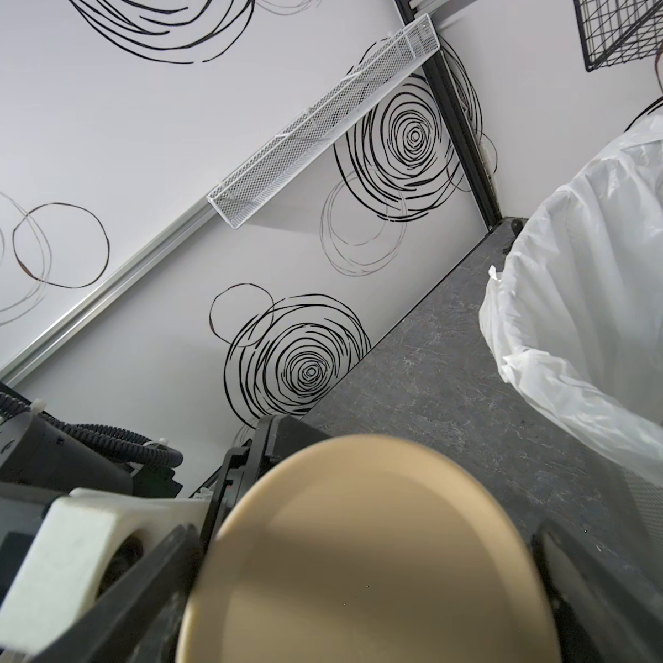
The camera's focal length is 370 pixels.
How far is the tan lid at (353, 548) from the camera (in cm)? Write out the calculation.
True span ~ 7.2 cm
Opposite edges: (210, 548), (526, 548)
Span in the image = 526 - 210 = 316 px
Depth = focal length * true span / span in the image = 370 * 7.2 / 316 = 8.4 cm
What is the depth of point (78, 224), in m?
0.558
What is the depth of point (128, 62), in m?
0.529
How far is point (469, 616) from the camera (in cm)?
8.0
